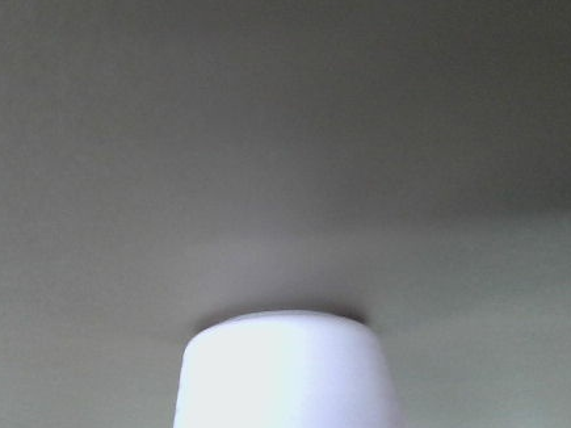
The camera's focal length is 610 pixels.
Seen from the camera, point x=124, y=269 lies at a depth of 5.0 inches.
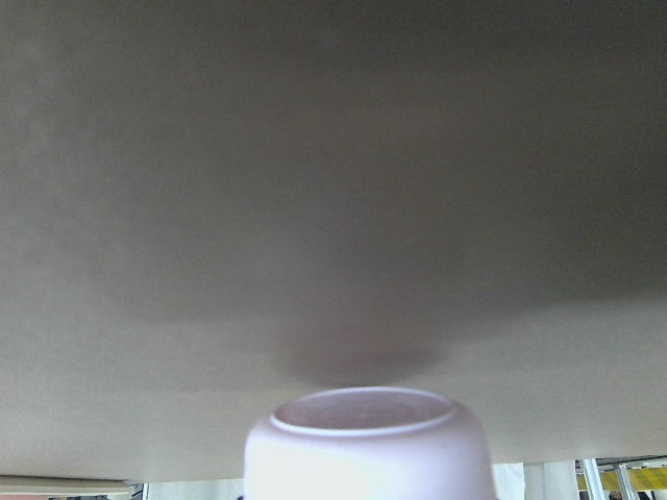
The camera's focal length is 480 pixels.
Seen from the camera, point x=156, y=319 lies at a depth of 3.1 inches.
